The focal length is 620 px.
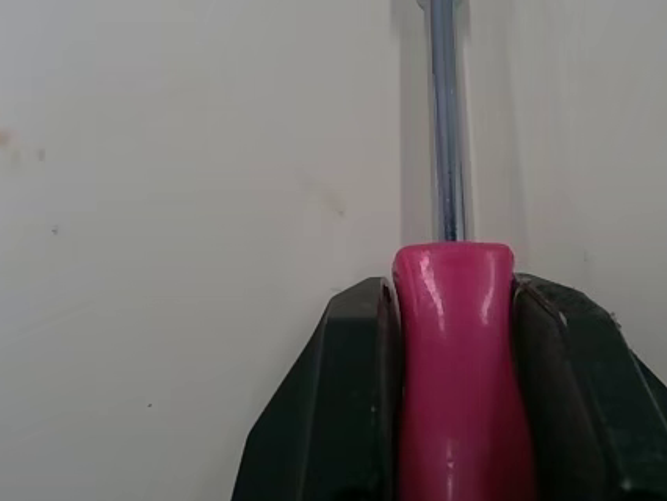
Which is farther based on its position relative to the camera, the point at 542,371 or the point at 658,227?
the point at 658,227

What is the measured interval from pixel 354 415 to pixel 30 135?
9.2cm

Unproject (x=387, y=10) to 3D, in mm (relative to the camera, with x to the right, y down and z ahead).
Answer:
(11, -50, 127)

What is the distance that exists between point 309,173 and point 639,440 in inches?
2.86

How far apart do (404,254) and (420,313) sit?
0.010 m

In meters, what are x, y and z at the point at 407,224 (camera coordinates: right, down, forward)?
(0.013, -0.004, 0.108)

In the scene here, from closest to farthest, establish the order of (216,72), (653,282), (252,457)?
(252,457), (653,282), (216,72)

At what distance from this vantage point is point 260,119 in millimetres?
119

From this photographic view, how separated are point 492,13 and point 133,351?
95 mm

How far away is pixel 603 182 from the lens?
0.107 meters

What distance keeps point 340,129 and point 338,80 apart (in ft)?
0.037

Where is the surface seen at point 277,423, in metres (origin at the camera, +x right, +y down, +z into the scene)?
(-0.006, 0.018, 0.067)

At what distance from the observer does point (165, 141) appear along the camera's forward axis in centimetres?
11.9

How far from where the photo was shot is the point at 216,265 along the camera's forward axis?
10.8 centimetres

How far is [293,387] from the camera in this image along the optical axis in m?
0.071

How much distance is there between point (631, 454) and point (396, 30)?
0.095m

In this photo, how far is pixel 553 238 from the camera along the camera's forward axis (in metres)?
0.104

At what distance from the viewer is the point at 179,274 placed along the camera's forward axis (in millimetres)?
108

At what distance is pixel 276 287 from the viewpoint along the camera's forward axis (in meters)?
0.105

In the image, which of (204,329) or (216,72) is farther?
(216,72)

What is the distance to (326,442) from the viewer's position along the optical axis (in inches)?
2.48

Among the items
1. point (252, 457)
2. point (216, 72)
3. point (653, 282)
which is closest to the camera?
point (252, 457)

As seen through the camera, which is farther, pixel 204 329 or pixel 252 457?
pixel 204 329
